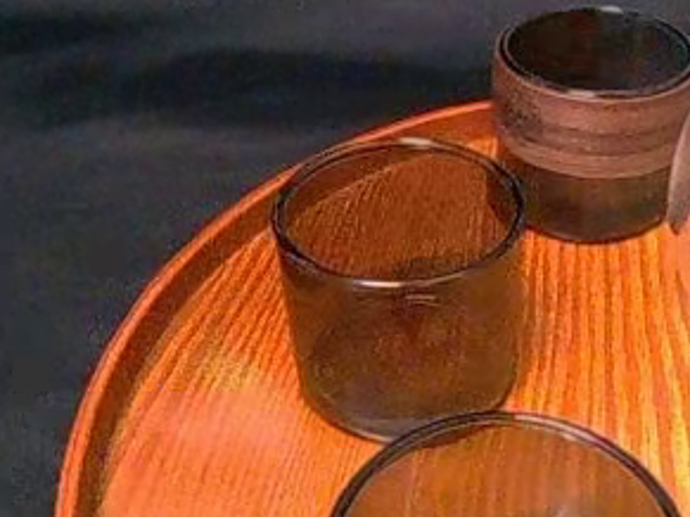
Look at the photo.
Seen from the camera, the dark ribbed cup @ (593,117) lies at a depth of 290 mm.
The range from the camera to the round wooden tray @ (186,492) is 253 mm.
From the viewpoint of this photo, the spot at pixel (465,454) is 186 mm away.
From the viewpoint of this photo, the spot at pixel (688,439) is 249 mm away.
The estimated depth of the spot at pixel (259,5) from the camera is 511 mm.
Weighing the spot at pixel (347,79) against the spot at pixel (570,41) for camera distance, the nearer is the spot at pixel (570,41).
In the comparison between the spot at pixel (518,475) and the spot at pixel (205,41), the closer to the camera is the spot at pixel (518,475).
